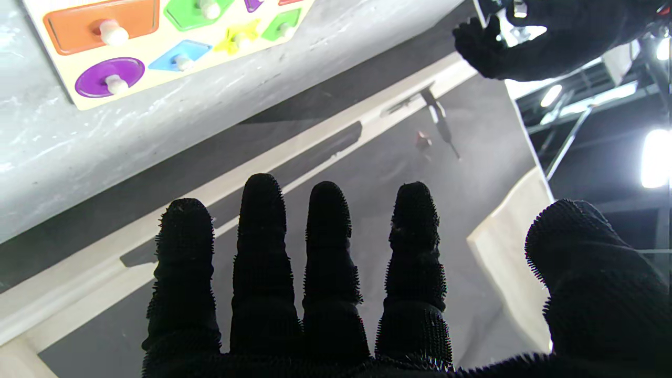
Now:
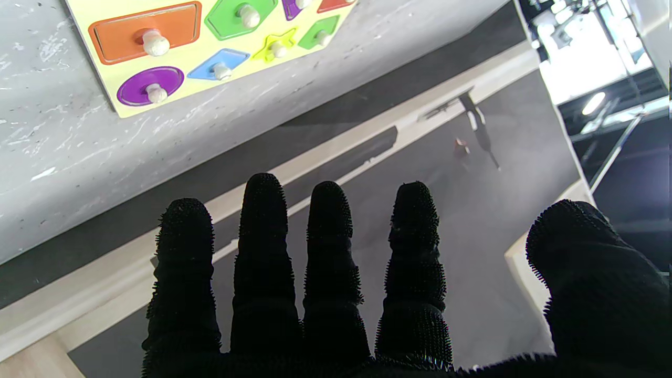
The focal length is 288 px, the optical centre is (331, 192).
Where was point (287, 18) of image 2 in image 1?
[249, 10]
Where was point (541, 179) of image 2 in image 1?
[501, 167]
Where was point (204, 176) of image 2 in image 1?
[172, 171]
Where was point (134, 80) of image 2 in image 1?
[93, 71]
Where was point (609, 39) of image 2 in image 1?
hidden
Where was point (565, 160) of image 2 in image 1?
[521, 149]
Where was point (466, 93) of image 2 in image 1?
[427, 88]
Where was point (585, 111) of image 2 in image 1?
[543, 103]
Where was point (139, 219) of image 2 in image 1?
[105, 218]
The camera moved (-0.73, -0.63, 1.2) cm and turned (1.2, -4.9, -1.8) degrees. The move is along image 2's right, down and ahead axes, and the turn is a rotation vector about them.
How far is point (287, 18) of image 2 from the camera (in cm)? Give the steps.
Match in image 1: (249, 10)
Lens distortion: small
Corrected for the turn = (249, 10) rotated by (-1.2, 4.9, 1.8) degrees = (281, 20)
Shift in x = 281 - 287 = -6 px, too small to triangulate
Depth by eye ≈ 23.1 cm
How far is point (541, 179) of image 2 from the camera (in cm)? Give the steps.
Match in image 1: (501, 167)
Lens distortion: small
Corrected for the turn = (501, 167) rotated by (-1.2, 4.9, 1.8) degrees = (536, 178)
Shift in x = 536 - 541 = -5 px, too small to triangulate
Depth by eye ≈ 94.4 cm
